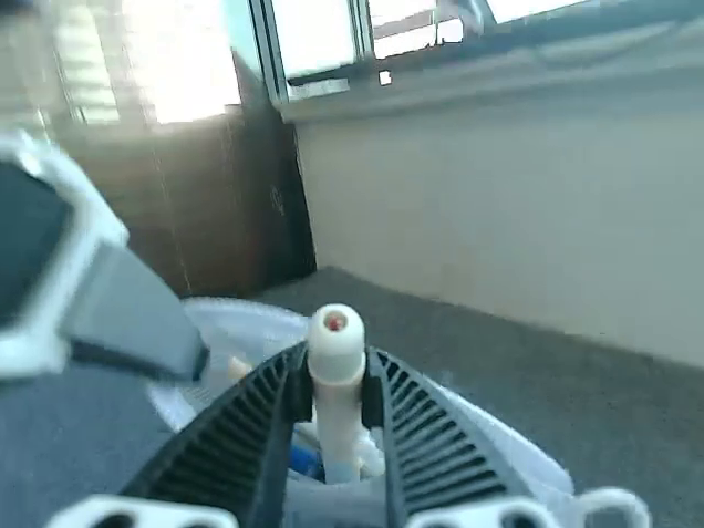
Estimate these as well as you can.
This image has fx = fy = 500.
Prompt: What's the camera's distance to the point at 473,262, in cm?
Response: Its depth is about 55.8 centimetres.

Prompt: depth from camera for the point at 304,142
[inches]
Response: It's 29.8 inches away.

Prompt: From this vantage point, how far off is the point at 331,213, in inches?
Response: Estimated at 29.5 inches.

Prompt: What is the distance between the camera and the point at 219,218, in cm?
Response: 75.1 centimetres, roughly.

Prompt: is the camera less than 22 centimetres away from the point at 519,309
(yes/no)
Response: no

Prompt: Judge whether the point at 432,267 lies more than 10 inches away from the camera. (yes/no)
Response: yes

